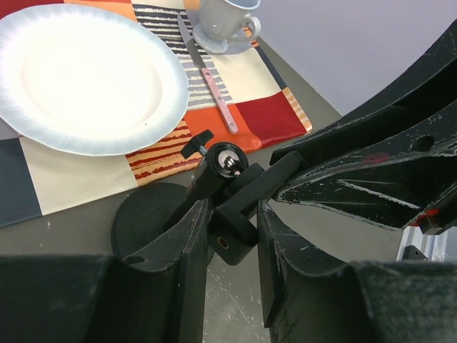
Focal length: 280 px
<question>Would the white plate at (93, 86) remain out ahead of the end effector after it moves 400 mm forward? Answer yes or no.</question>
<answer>no</answer>
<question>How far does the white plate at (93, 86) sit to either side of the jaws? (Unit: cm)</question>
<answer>16.4 cm left, more or less.</answer>
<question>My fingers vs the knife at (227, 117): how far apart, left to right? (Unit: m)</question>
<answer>Approximately 0.010 m left.</answer>
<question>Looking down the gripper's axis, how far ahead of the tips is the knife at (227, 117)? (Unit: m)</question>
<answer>About 0.237 m along the axis.</answer>
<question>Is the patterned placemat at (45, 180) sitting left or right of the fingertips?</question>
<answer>The patterned placemat at (45, 180)? left.</answer>
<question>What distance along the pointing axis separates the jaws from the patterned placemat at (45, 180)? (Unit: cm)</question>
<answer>8.7 cm or so.</answer>
